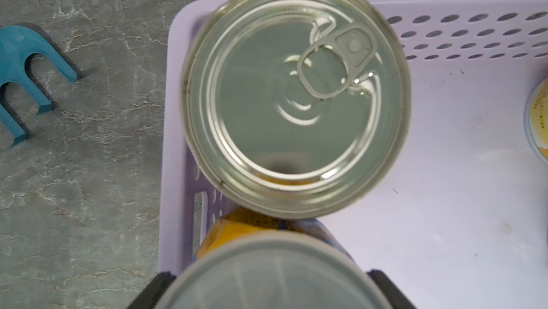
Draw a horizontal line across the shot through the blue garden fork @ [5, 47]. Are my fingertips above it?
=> No.
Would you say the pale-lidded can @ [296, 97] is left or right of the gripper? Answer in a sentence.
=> With respect to the fingers, the pale-lidded can @ [296, 97] is located on the right.
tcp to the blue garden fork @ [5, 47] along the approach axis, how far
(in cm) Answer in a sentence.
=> The blue garden fork @ [5, 47] lies ahead of the gripper tips, along the gripper axis, by 16.9 centimeters.
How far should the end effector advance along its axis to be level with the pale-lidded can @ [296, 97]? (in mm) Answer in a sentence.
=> The approach depth from the fingertips to the pale-lidded can @ [296, 97] is about 29 millimeters.
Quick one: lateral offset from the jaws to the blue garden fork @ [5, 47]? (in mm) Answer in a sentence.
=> Compared with the fingertips, the blue garden fork @ [5, 47] sits off to the side by 219 millimeters left.
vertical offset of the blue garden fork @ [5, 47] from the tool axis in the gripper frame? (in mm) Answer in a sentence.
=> The gripper's vertical error to the blue garden fork @ [5, 47], expressed in its own frame, is 49 millimeters up.
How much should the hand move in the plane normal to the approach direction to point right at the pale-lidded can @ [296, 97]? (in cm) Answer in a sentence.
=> To line the gripper up with the pale-lidded can @ [296, 97] in its own frame, it should move 1.2 centimeters right and 5.6 centimeters up.
